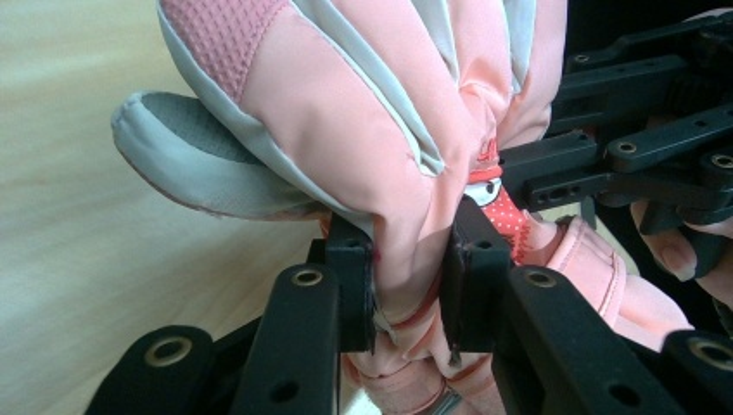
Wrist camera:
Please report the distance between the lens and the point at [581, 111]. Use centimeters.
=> Roughly 14.3 cm.
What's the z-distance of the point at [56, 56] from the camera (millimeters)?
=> Roughly 215 mm.
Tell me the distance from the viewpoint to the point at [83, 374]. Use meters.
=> Roughly 0.160 m.
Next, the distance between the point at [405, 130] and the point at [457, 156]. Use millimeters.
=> Roughly 14 mm.
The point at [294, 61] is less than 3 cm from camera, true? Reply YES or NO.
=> NO.
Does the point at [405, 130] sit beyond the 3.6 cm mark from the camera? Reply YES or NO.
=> YES.
